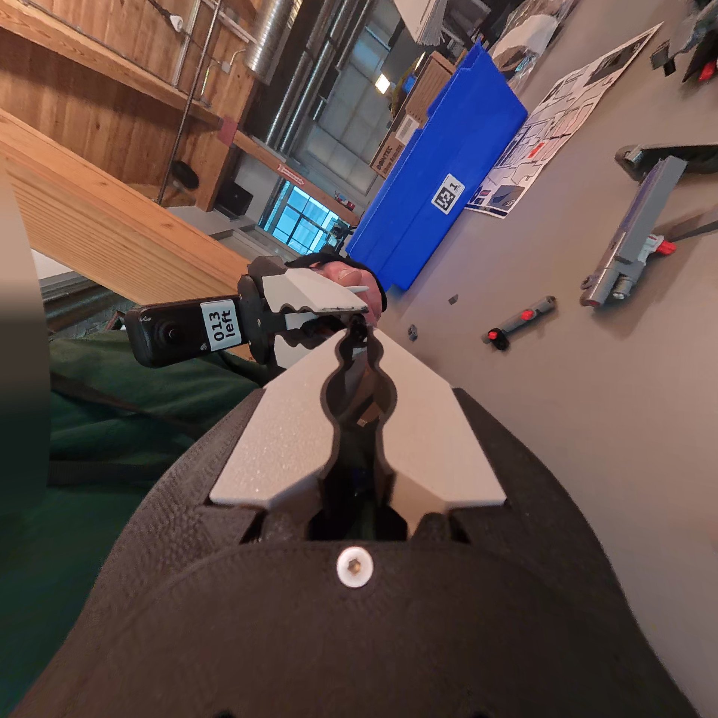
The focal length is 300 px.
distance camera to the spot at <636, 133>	195 millimeters
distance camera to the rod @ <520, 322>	191 millimeters
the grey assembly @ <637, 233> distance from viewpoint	131 millimeters
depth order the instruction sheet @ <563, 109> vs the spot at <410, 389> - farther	the instruction sheet @ <563, 109>
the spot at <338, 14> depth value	4666 millimeters
